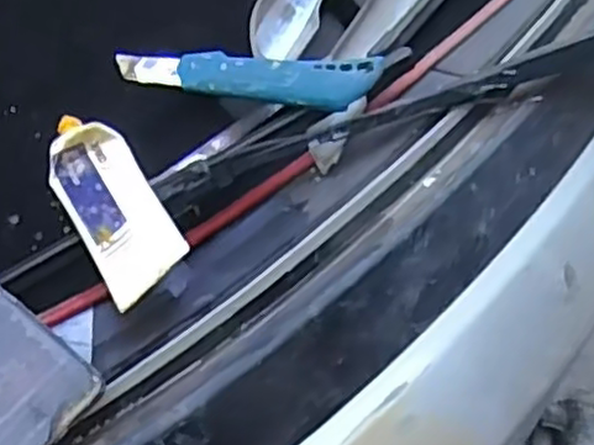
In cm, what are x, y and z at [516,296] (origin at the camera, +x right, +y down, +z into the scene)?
(17.2, 5.9, 64.1)

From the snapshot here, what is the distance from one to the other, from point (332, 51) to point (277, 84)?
0.277ft

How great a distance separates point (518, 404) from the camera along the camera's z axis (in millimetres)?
672

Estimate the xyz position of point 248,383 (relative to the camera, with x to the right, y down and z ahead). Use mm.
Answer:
(-31, 104, 507)

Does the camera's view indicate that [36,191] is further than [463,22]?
No

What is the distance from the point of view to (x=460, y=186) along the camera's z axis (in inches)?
23.75

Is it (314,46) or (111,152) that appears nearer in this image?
(111,152)

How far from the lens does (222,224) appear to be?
0.548 meters

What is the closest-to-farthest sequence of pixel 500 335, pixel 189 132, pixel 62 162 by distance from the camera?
pixel 62 162
pixel 189 132
pixel 500 335

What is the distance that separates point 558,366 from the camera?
696mm

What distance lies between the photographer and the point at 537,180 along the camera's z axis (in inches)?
26.21

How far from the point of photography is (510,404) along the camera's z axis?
65.8cm

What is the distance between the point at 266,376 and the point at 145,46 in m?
0.259

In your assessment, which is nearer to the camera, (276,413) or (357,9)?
(276,413)

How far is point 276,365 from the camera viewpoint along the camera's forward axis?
20.31 inches

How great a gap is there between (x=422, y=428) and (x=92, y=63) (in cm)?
35.9

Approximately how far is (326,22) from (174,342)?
0.294 meters

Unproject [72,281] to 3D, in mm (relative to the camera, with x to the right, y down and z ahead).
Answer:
(-142, 37, 495)

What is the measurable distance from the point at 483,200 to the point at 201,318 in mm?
242

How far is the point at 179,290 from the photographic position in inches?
20.66

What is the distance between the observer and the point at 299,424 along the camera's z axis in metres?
0.538

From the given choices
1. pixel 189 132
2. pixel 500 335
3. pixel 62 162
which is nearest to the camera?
pixel 62 162

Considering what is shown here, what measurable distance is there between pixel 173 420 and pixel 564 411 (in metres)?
1.156
